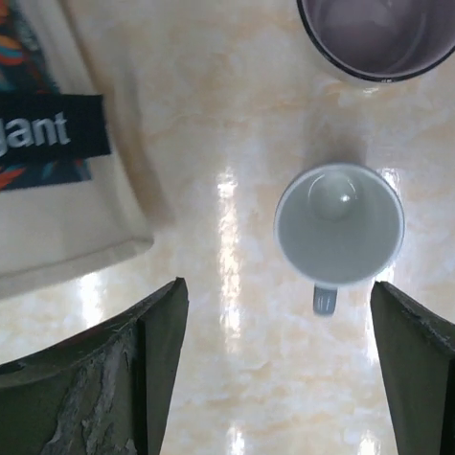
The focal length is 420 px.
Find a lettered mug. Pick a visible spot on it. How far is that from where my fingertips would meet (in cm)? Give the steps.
Where the fingertips would meet: pixel (279, 290), depth ≈ 14.9 cm
Lettered mug: pixel (339, 225), depth ≈ 29.4 cm
Ahead = object depth − fingertip depth = 29.4 − 14.9 = 14.5 cm
Right of the fingertips ≈ 3.9 cm
Down from the fingertips ≈ -2.5 cm
Straight-line distance = √(ahead² + right² + down²) = √(14.5² + 3.9² + (-2.5)²) = 15.2 cm
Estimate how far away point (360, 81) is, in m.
0.277
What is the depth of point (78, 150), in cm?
24.5
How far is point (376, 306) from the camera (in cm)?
14.3
